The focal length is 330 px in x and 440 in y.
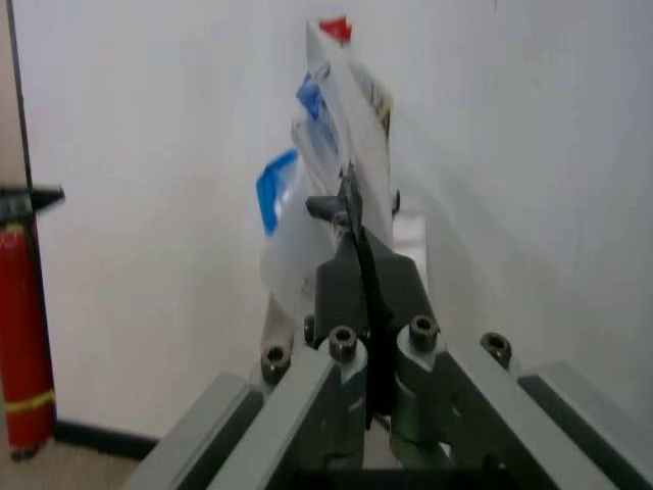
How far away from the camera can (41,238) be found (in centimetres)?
83.3

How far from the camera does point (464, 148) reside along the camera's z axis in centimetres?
55.2

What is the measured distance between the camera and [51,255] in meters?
0.83

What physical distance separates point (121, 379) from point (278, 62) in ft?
2.18

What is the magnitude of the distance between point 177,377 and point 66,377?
349mm

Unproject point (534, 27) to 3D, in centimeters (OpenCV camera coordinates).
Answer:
(32.8, -25.7, 51.1)

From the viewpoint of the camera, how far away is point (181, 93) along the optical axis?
685 millimetres

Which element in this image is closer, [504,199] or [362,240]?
[362,240]

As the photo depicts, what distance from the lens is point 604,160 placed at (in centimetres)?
50.1

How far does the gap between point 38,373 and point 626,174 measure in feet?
4.29

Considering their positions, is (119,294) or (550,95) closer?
(550,95)

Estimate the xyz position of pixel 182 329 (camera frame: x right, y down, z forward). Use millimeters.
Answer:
(-313, 135, 735)

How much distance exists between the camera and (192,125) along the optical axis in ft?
2.25

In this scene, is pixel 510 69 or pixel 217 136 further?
pixel 217 136

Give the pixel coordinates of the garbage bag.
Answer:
(307, 225)

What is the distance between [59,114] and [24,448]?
64.7 centimetres

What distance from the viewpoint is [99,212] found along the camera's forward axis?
0.77 meters

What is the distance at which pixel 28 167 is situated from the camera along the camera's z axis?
0.83 m
